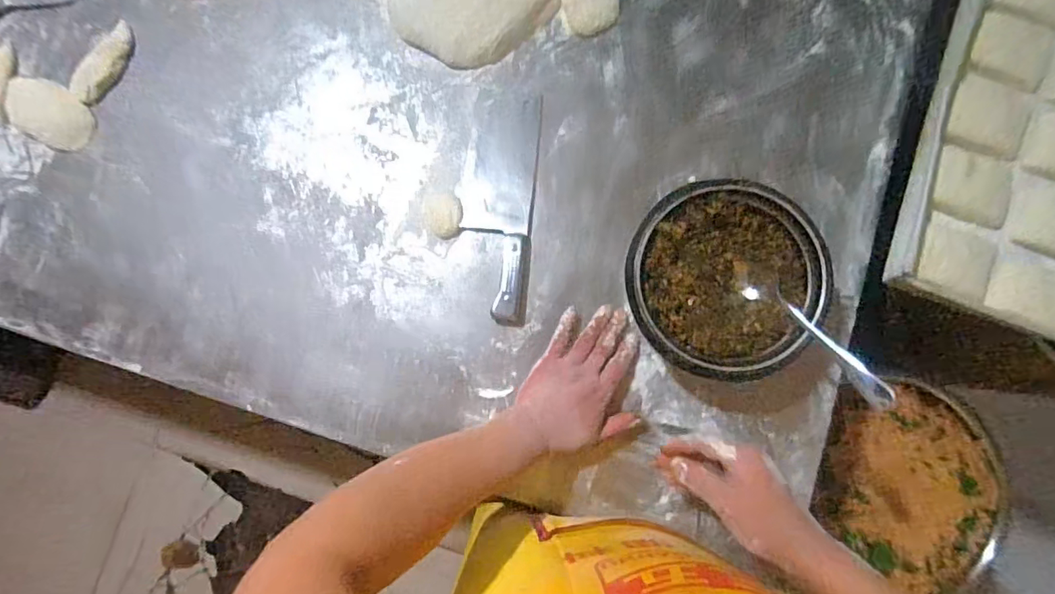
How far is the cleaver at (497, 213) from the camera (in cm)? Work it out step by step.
Edge pixels: (514, 91), (495, 323)
Real size ≈ 27.1 cm
Apparent size = sqrt((514 - 495)^2 + (323 - 91)^2) = 233 px
Focal length ≈ 510 px
Distance = focal length * real size / apparent size = 510 * 27.1 / 233 = 59.3 cm
